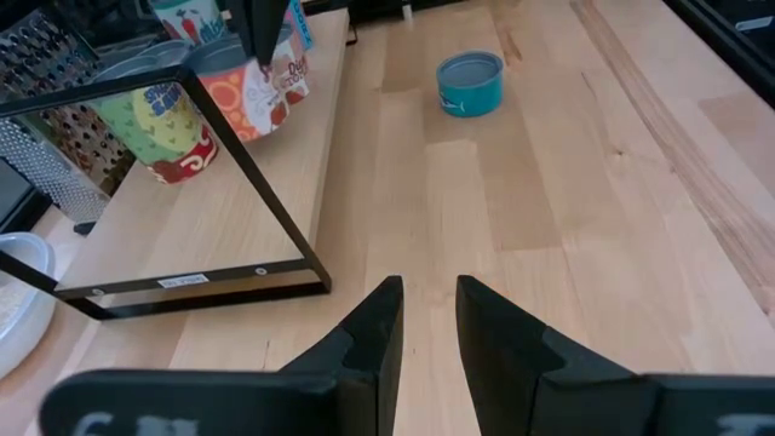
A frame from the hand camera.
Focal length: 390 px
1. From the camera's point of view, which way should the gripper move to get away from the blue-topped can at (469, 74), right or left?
left
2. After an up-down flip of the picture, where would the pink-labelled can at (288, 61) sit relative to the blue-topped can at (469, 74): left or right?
left
